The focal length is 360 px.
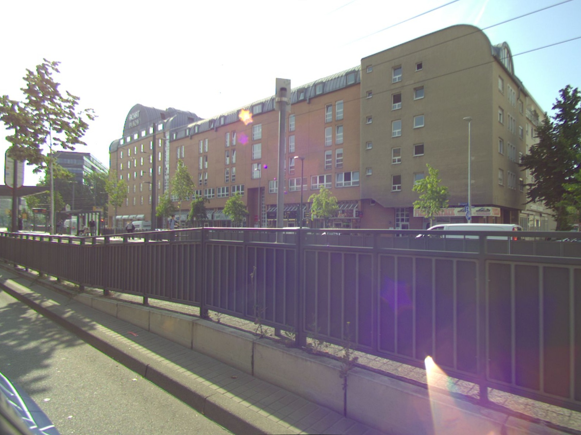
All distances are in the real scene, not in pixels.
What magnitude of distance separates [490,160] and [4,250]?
32.1 m

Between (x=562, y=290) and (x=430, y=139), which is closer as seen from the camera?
(x=562, y=290)

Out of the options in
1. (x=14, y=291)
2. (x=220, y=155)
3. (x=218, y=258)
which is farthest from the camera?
(x=220, y=155)

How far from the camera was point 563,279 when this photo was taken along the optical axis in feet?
28.6

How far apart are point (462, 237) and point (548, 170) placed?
24632 mm

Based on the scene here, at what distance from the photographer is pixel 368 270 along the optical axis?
12.6 metres

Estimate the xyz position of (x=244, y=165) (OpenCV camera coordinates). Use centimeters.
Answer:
(-679, -762, 5428)

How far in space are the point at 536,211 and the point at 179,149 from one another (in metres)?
59.1

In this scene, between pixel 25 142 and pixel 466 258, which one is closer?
pixel 25 142

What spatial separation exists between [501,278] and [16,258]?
1341cm

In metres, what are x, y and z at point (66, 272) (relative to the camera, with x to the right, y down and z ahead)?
(-4.36, 1.05, 7.26)

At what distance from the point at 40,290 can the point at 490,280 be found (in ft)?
35.8

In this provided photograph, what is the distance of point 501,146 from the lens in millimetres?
32442

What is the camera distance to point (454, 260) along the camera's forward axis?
1451 centimetres

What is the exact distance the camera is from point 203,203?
52545mm

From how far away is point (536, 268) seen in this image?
1287 cm

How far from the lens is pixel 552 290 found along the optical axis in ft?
28.4

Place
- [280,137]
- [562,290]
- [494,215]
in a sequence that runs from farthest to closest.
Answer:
1. [494,215]
2. [562,290]
3. [280,137]

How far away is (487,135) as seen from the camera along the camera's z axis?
3005 centimetres

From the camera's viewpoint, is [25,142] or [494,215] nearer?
[25,142]

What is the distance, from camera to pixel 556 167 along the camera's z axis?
29760 millimetres

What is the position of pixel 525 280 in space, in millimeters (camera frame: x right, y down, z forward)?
(6174, 1600, 9281)

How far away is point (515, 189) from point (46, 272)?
39.0 m
